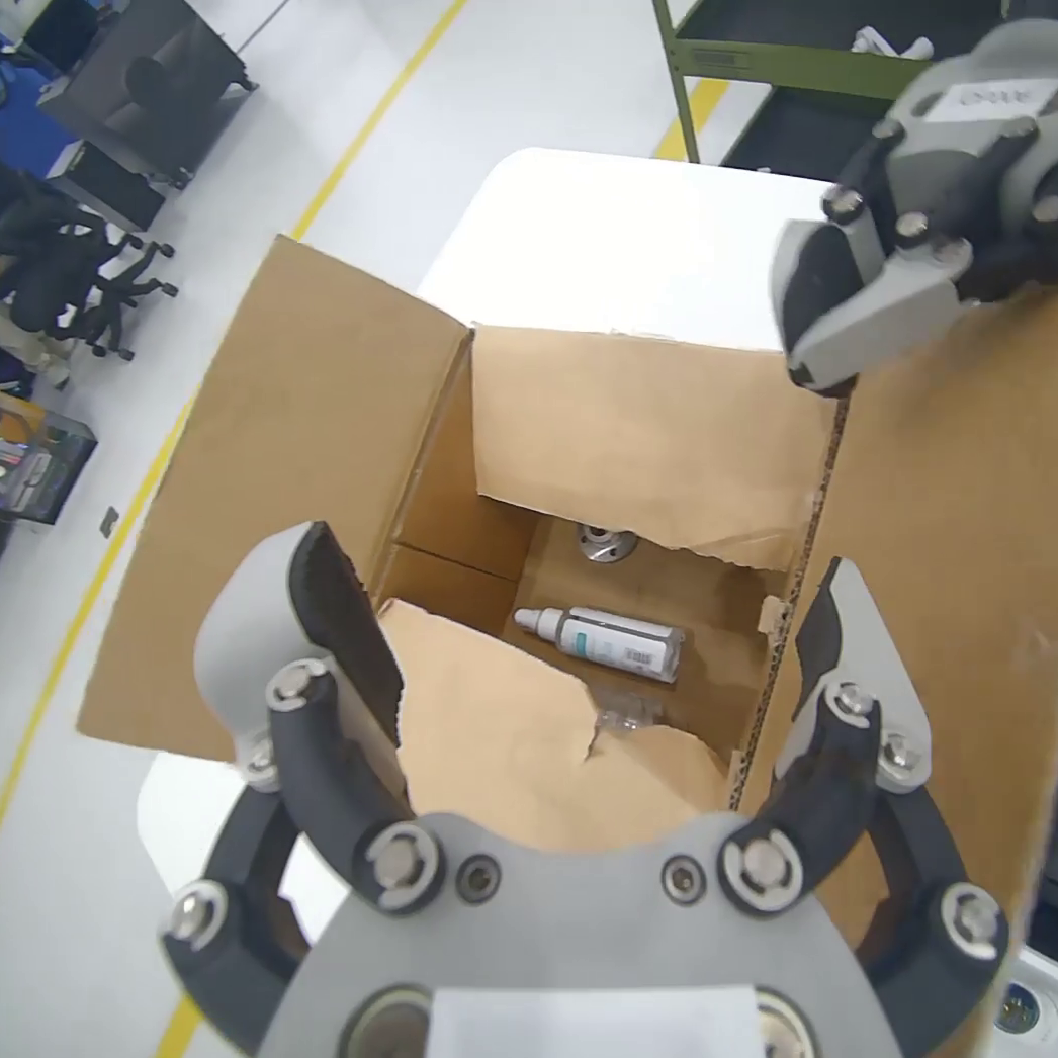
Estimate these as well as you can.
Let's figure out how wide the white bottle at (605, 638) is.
The white bottle at (605, 638): about 4.0 cm.
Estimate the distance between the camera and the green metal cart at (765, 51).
68.1 cm.
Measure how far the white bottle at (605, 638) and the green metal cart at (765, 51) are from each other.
Looks like 91.2 cm.
